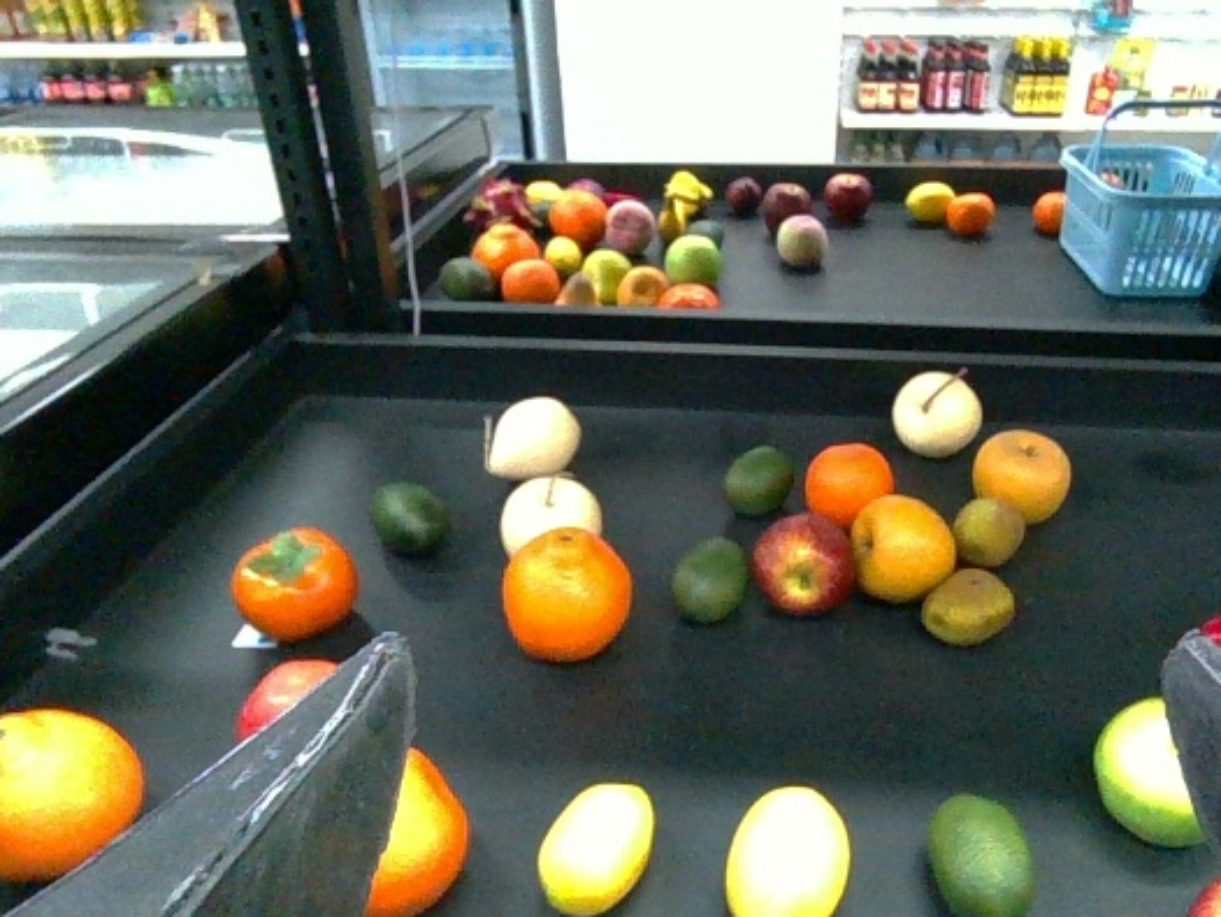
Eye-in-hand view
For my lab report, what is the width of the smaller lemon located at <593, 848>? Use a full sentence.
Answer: In reality, the smaller lemon located at <593, 848> is 7.8 centimetres wide.
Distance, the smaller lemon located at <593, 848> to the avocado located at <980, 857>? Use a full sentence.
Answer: The straight-line distance between the smaller lemon located at <593, 848> and the avocado is 21.4 centimetres.
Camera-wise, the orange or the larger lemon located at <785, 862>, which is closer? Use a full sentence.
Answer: The orange and the larger lemon located at <785, 862> differ in depth, and the closer of them is the larger lemon.
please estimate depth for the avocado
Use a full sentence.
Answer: Along the camera's viewing axis, the avocado is 50.6 centimetres out.
